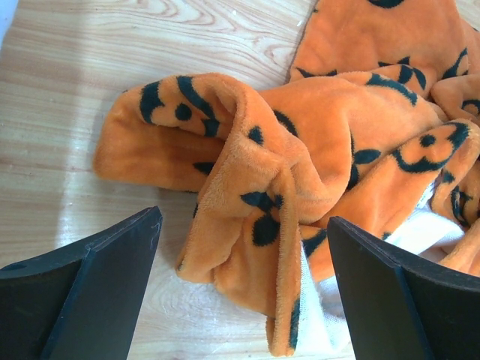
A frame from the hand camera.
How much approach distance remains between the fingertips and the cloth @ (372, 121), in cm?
10 cm.
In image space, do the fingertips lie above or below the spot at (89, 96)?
In the frame, the fingertips are below the spot at (89, 96).
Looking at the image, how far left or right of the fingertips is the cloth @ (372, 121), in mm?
Around 99 mm to the right.
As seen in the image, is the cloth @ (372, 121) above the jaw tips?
Yes.
